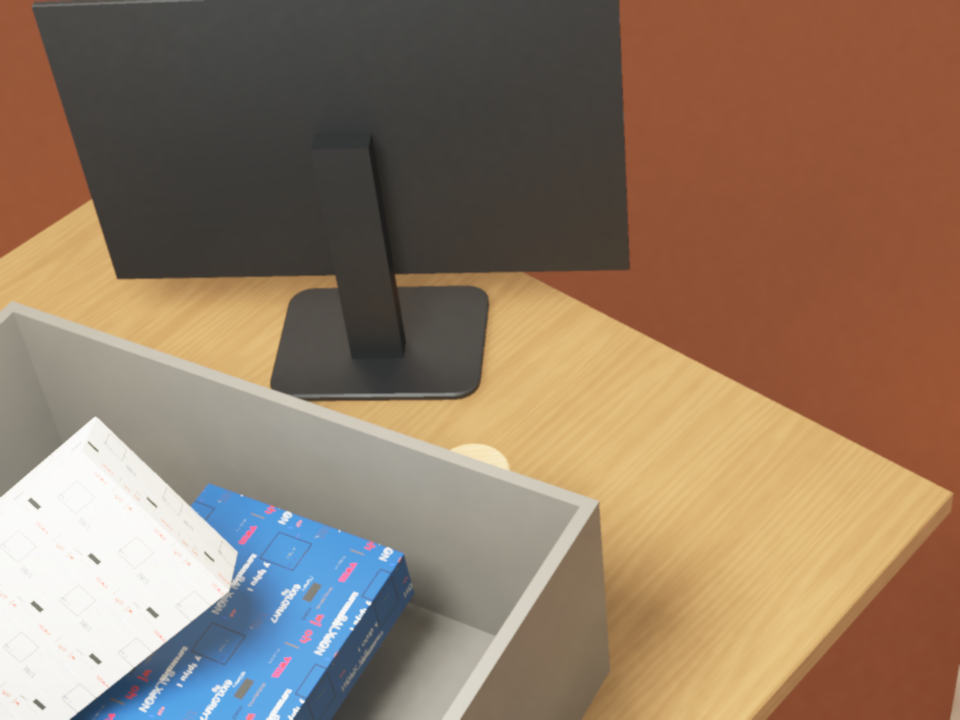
* **camera range to the monitor at <351, 162> (cm):** 160
* **point <220, 497> camera range (cm):** 148
* **point <597, 699> / the monitor at <351, 162> distance (cm):** 54
* **point <27, 463> camera distance (cm):** 163
* **camera depth of point <362, 390> (cm):** 174
* **estimated depth of point <153, 715> (cm):** 133
